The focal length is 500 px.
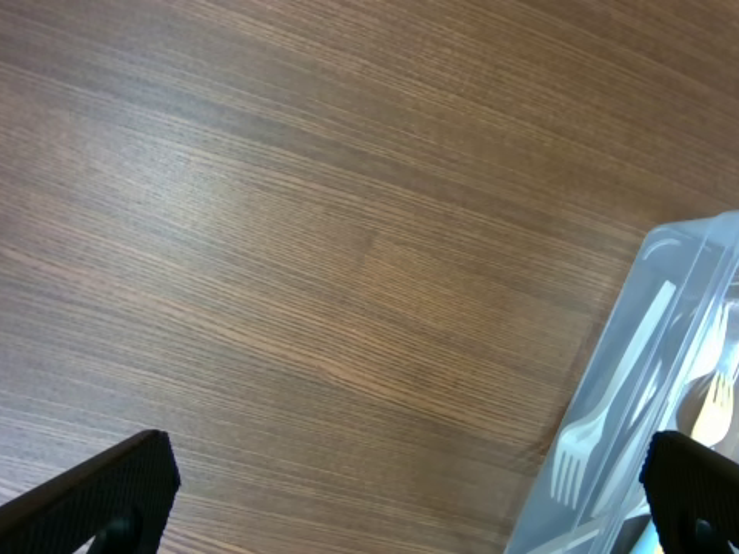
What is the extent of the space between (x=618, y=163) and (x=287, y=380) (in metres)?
0.26

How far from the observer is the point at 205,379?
31.9cm

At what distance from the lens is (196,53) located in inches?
12.10

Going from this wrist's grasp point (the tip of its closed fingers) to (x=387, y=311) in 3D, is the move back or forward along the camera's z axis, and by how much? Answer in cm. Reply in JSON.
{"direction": "forward", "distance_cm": 22.8}

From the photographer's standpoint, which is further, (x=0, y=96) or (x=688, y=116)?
(x=688, y=116)

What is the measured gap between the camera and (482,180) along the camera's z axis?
0.32 meters

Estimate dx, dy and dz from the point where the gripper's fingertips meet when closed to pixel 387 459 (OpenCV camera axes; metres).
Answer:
(0.004, 0.086, 0.234)

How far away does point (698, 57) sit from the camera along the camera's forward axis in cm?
32.4

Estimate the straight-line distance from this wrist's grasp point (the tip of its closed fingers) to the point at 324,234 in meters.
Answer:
0.23

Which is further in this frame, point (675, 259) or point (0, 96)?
point (675, 259)

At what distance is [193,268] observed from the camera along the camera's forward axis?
314mm

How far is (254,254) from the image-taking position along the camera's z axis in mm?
316

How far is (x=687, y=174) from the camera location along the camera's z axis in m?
0.33

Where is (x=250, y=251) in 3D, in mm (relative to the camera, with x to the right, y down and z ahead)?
(-73, -16, 316)

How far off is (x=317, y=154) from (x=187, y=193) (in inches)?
3.22

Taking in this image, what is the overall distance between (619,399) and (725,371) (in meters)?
0.08

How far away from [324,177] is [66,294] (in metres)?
0.17

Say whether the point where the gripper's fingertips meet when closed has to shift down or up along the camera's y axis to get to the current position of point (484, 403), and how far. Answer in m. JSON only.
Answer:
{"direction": "down", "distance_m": 0.051}

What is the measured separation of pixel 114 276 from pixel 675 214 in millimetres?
368

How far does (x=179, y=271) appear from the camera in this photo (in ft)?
1.03

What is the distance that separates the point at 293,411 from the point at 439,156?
0.19 metres

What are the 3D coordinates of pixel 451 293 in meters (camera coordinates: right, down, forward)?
(0.054, 0.011, 0.325)

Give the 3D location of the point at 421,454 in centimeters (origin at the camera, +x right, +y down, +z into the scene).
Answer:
(3.5, 11.8, 33.0)

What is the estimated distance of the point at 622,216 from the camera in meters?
0.33
